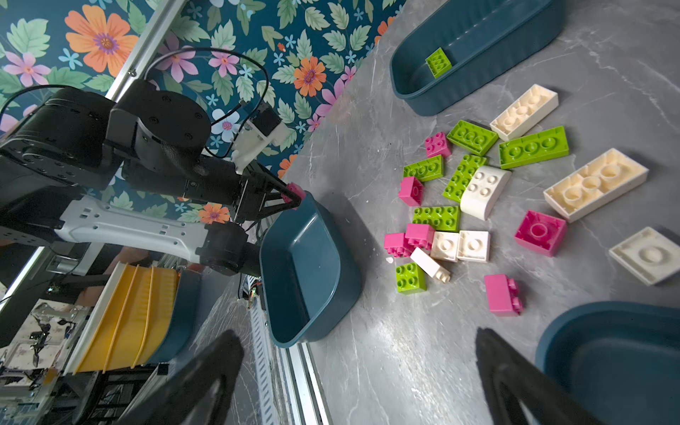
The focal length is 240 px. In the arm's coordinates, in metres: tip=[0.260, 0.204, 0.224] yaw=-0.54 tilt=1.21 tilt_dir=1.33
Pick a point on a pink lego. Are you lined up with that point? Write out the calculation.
Pink lego: at (542, 231)
Going straight down, the gripper lands at: (490, 369)
Offset right in the picture ≈ 0.086 m
Offset up in the picture ≈ 0.103 m
Picture right, in the arm's axes = (cos(yaw), sin(yaw)) = (cos(-0.54), sin(-0.54)) = (0.858, -0.514)
Picture up, in the arm's axes = (-sin(yaw), cos(yaw)) = (0.514, 0.858)
Move = offset right × picture right + offset up × picture up = 0.086 × (0.858, -0.514) + 0.103 × (0.514, 0.858) = (0.127, 0.044) m
Goal = tip + move = (0.260, 0.204) + (0.127, 0.044) = (0.387, 0.248) m
Distance to move = √(0.127² + 0.044²) = 0.134 m
Lined up (within 0.02 m)? 0.134 ≥ 0.02, so no
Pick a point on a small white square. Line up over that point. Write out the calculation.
Small white square: at (473, 239)
Going straight down, the gripper lands at: (490, 369)
Offset right in the picture ≈ 0.024 m, after correcting for the viewing angle (in raw pixels, the point is left of the landing spot)
Offset up in the picture ≈ 0.117 m
Picture right, in the arm's axes = (cos(yaw), sin(yaw)) = (cos(-0.54), sin(-0.54)) = (0.858, -0.514)
Picture up, in the arm's axes = (-sin(yaw), cos(yaw)) = (0.514, 0.858)
Move = offset right × picture right + offset up × picture up = 0.024 × (0.858, -0.514) + 0.117 × (0.514, 0.858) = (0.081, 0.088) m
Goal = tip + move = (0.260, 0.204) + (0.081, 0.088) = (0.341, 0.292) m
Distance to move = √(0.081² + 0.088²) = 0.120 m
Already lined up (within 0.02 m)? 0.120 ≥ 0.02, so no
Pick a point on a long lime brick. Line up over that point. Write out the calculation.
Long lime brick: at (542, 146)
Going straight down, the gripper lands at: (490, 369)
Offset right in the picture ≈ 0.123 m
Offset up in the picture ≈ 0.190 m
Picture right, in the arm's axes = (cos(yaw), sin(yaw)) = (cos(-0.54), sin(-0.54)) = (0.858, -0.514)
Picture up, in the arm's axes = (-sin(yaw), cos(yaw)) = (0.514, 0.858)
Move = offset right × picture right + offset up × picture up = 0.123 × (0.858, -0.514) + 0.190 × (0.514, 0.858) = (0.203, 0.100) m
Goal = tip + move = (0.260, 0.204) + (0.203, 0.100) = (0.463, 0.304) m
Distance to move = √(0.203² + 0.100²) = 0.226 m
Already lined up (within 0.02 m)? 0.226 ≥ 0.02, so no
